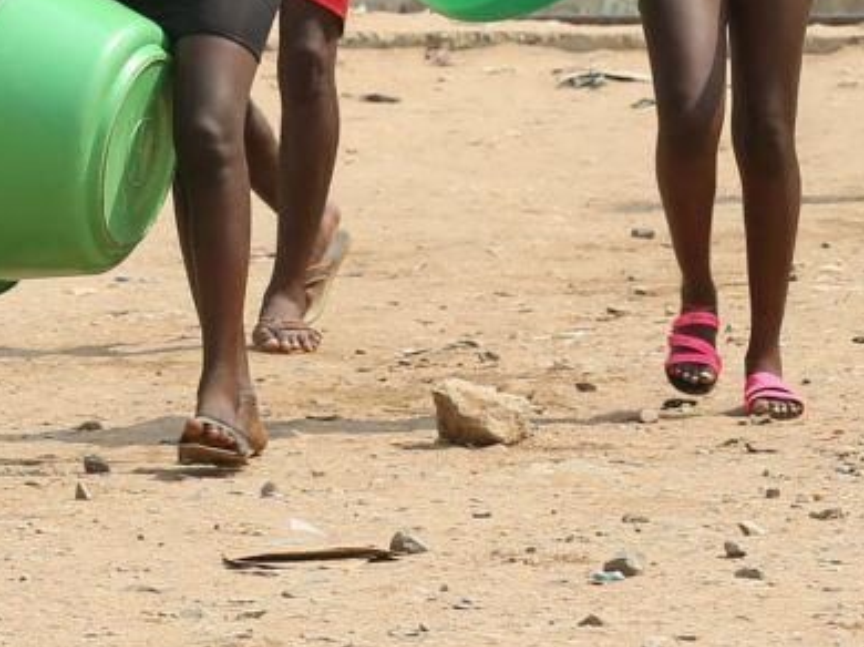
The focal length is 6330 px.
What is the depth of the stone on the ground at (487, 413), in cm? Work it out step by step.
Endpoints: (434, 413), (531, 413)
True span ≈ 16.3 cm
Apparent span = 531 - 434 = 97 px
Depth = focal length * true span / apparent span = 6330 * 16.3 / 97 = 1063.7 cm
